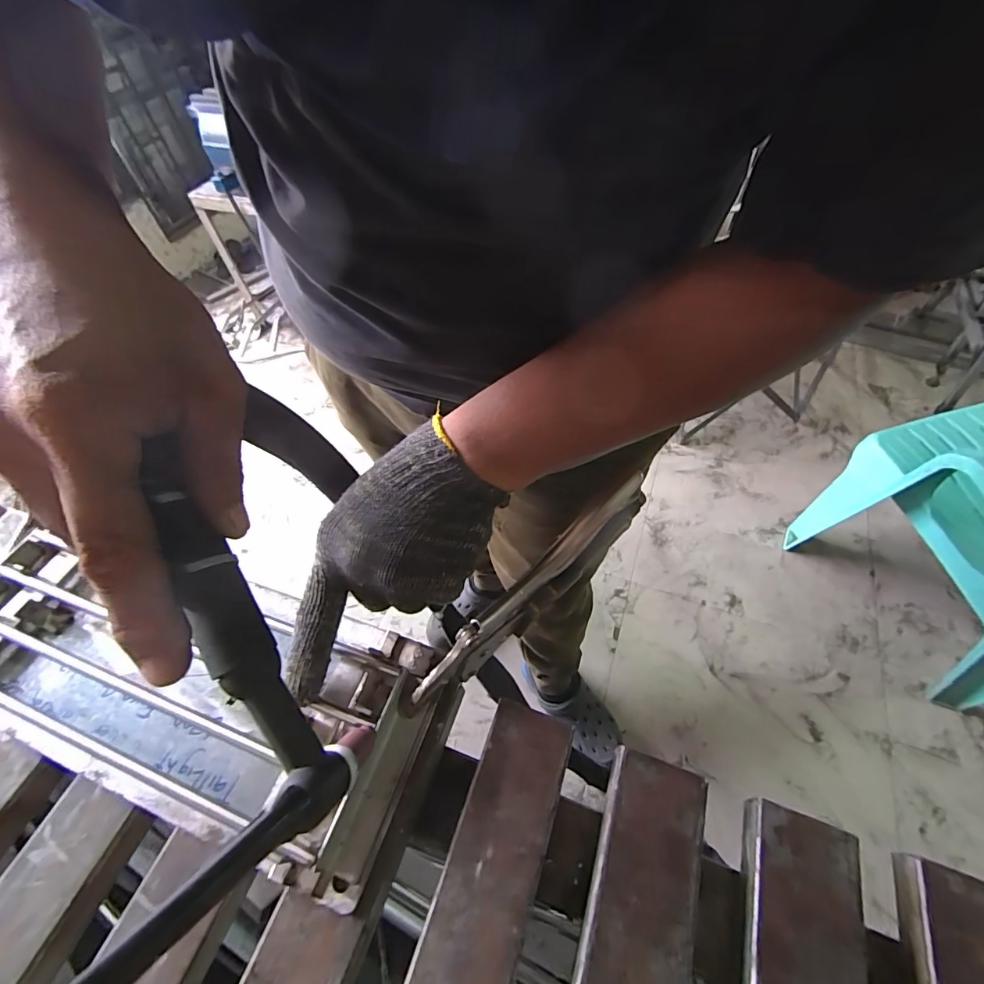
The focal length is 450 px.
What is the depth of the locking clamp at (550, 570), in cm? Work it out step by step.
Endpoints: (412, 698), (640, 485)
True size ≈ 20.2 cm
Apparent size = sqrt((640 - 412)^2 + (698 - 485)^2) = 312 px
Depth = focal length * true size / apparent size = 450 * 20.2 / 312 = 29.1 cm
